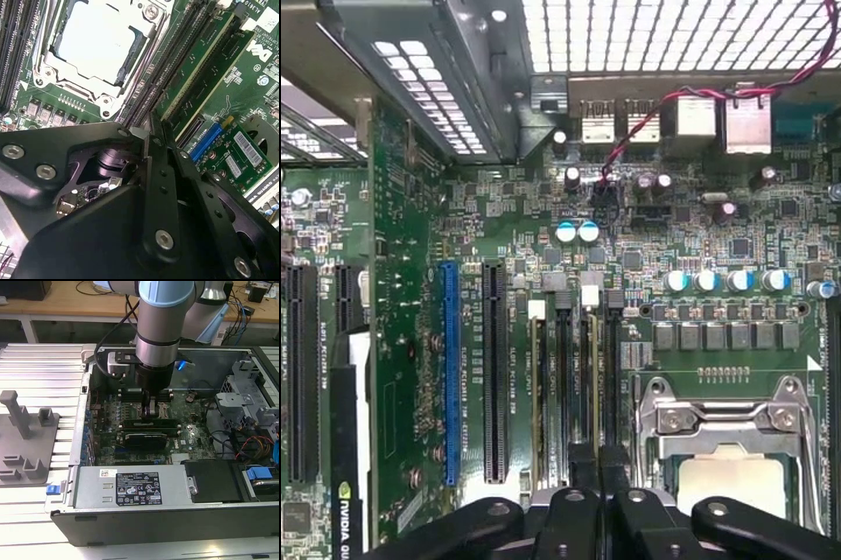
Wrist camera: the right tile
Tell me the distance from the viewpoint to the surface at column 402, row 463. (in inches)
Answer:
5.5 in
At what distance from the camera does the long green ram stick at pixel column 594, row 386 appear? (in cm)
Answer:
18.8 cm
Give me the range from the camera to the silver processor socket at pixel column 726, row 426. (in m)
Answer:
0.187 m
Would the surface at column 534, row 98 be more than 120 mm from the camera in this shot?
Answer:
yes
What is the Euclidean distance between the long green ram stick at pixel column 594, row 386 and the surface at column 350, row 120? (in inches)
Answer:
5.1 in
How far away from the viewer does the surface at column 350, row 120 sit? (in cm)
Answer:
14.3 cm
